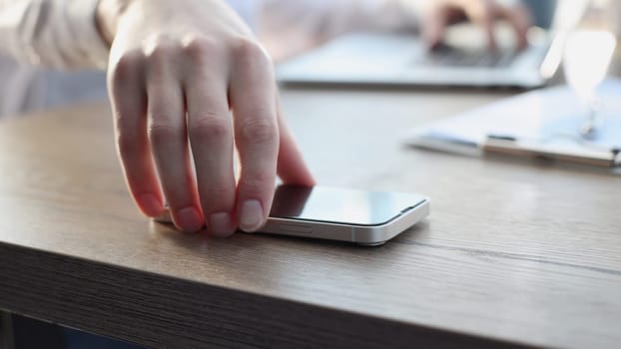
Query: Of pixel (153, 6) and the white smartphone seen at (342, 214), which sits deeper in the scene?
Result: pixel (153, 6)
Query: Give me the depth of pixel (204, 49).
Result: 54.7 cm
Query: How far is pixel (153, 6) from the white smartphone seen at (342, 214)?
Result: 17.8 cm
Query: How far is pixel (150, 87) from where the picture was taken?
Result: 54.0 cm
Query: What's the straight distance from pixel (238, 220) over to pixel (204, 49)?
Result: 9.1 cm
Query: distance from camera to pixel (238, 220)?
Result: 52.2 cm
